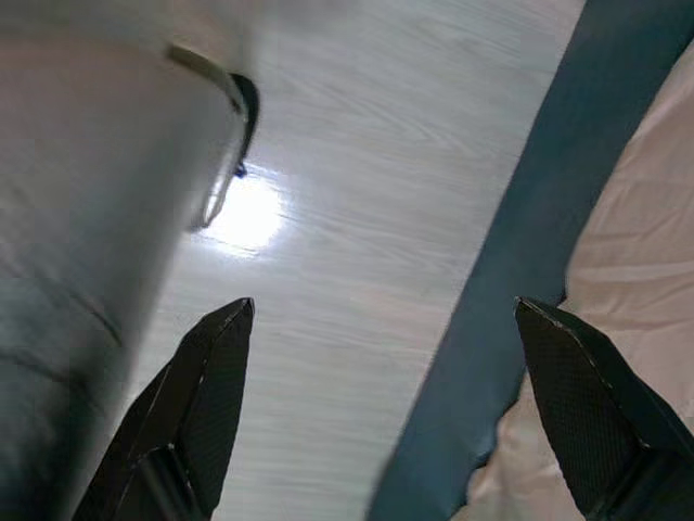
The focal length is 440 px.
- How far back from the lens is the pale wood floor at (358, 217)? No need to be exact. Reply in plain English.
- Looks like 0.61 meters.
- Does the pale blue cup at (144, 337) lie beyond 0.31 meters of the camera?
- This photo doesn't show any pale blue cup.
